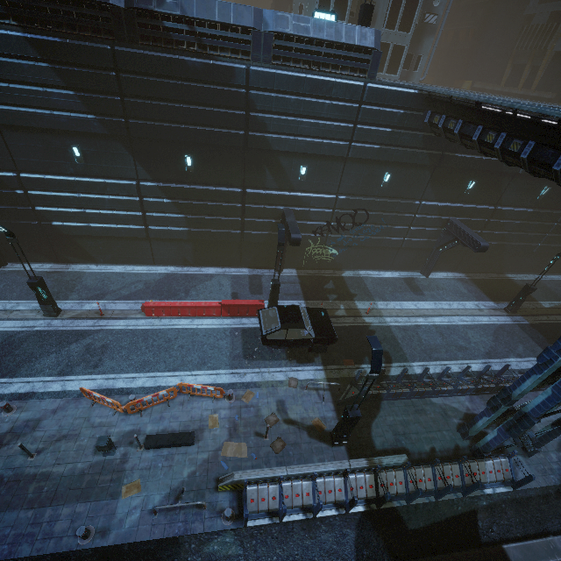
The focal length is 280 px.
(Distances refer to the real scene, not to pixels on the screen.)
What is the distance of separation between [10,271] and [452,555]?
26251mm

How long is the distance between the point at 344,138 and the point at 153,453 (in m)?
17.7

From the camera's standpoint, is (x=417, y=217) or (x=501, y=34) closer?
(x=417, y=217)

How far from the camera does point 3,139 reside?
14102mm

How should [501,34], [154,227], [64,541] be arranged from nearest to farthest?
[64,541], [154,227], [501,34]

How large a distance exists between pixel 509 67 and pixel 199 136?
41728 millimetres

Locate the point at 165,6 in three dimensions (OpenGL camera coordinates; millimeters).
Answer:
(-5012, 11909, -12195)

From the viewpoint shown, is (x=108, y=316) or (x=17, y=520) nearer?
(x=17, y=520)

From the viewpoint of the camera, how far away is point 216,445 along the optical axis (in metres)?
11.2

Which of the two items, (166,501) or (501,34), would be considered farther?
(501,34)

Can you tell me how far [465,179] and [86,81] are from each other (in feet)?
72.7

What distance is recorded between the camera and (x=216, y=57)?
1330 centimetres

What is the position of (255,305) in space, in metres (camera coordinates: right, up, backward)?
(-1.48, -1.48, -16.61)

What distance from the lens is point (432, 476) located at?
10.8m

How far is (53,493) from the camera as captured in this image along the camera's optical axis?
9.48 meters

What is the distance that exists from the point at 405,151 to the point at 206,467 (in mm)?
19041

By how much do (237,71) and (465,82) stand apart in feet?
129

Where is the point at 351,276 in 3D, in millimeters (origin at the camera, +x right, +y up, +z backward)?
(5420, 303, -21547)

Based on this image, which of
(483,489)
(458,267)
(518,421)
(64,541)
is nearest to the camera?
(64,541)

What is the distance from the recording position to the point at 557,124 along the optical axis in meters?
8.97

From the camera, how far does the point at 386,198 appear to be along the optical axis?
18.8 m

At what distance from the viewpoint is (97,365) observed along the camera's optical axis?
13336 millimetres

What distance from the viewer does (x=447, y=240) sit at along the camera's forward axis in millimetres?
20188
